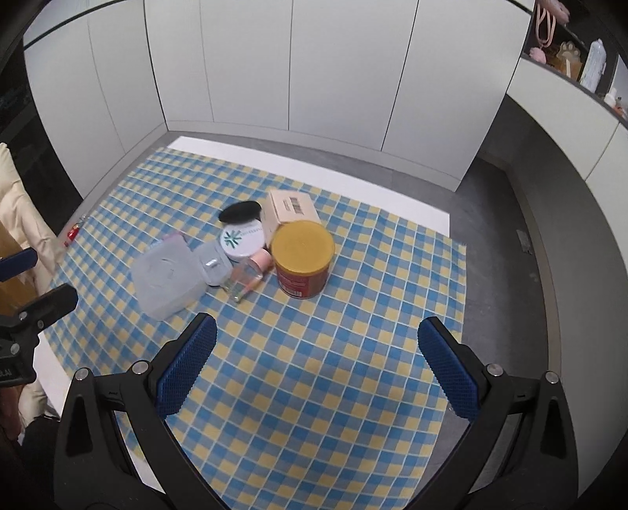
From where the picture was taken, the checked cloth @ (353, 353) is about 8.7 inches away.
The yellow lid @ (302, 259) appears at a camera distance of 8.1 inches.
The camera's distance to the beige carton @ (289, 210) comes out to 9.7 inches.
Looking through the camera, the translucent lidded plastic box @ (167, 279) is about 8.7 inches away.
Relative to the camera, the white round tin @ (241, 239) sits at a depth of 10.5 inches.
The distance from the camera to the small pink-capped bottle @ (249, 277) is 9.8 inches.
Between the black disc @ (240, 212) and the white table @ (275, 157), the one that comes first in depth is the black disc.
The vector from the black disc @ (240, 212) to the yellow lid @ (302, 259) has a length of 5.0 inches.
